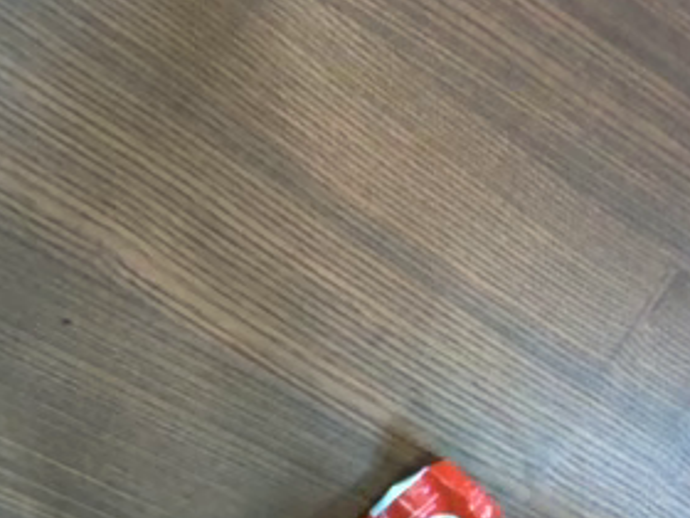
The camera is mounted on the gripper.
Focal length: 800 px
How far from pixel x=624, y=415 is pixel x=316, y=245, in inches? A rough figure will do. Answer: approx 5in
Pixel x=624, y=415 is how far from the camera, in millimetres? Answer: 289mm from the camera.
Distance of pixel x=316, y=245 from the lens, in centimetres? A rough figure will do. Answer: 25cm or so.
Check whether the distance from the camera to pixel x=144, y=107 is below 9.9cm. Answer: No.
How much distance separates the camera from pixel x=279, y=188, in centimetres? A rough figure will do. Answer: Estimated at 24cm.
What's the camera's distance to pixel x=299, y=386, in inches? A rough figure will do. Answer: The depth is 10in.
